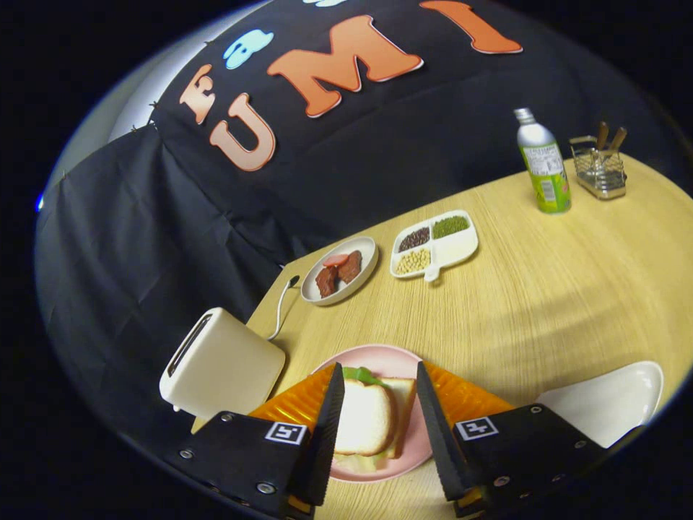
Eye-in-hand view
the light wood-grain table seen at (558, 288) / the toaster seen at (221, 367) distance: 45.6 cm
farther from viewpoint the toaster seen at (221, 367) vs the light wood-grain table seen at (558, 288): the toaster
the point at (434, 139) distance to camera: 49.2 cm
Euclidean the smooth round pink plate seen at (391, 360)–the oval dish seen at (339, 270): 29.4 cm
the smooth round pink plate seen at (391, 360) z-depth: 23.6 cm
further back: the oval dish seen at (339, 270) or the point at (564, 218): the oval dish seen at (339, 270)
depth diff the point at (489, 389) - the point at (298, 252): -92.5 cm
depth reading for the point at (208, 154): 81.3 cm
